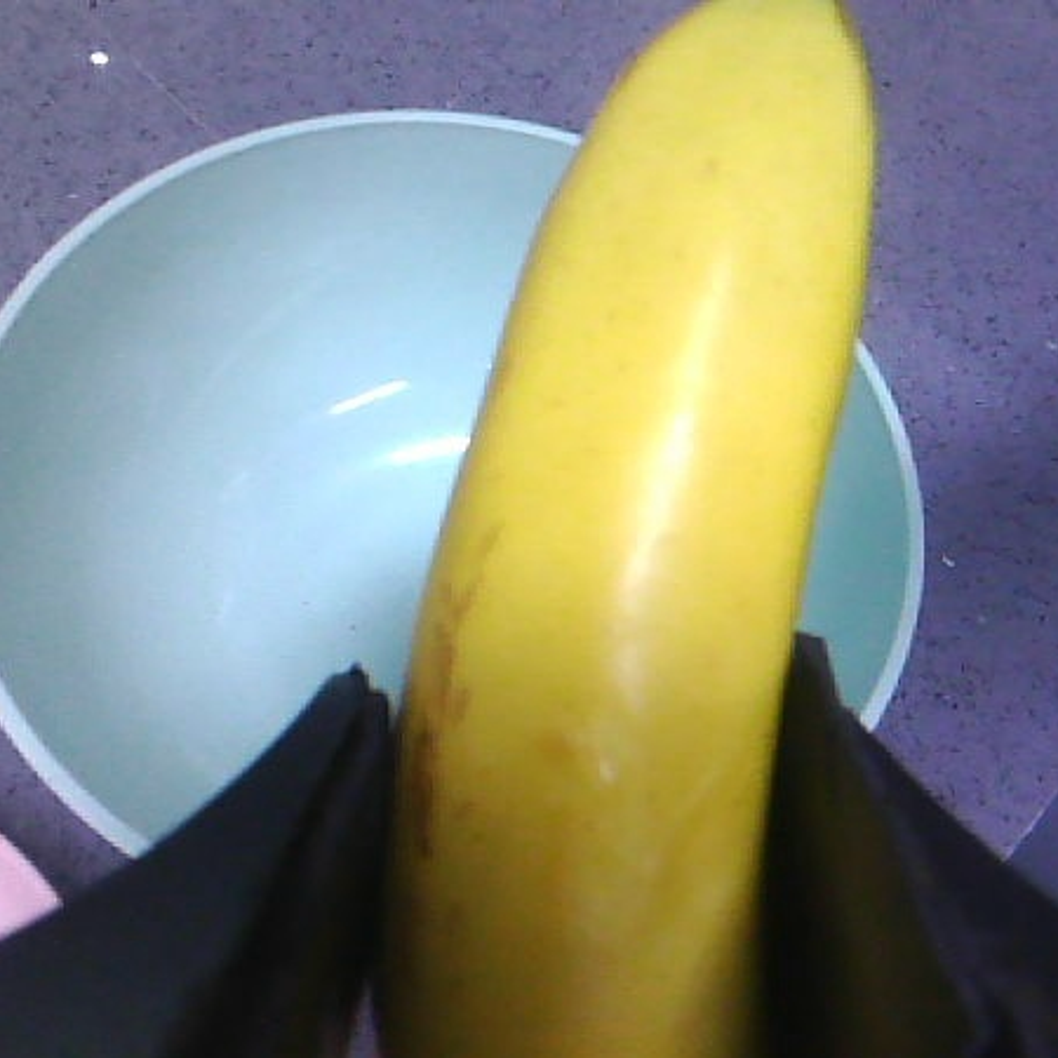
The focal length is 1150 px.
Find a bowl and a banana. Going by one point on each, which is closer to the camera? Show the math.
Bowl: at (219, 398), depth: about 30.1 cm
Banana: at (603, 645), depth: about 10.0 cm
Depths: 10.0 < 30.1
Closer: banana
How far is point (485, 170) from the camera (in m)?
0.297
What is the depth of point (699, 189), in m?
0.111
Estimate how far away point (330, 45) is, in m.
0.435
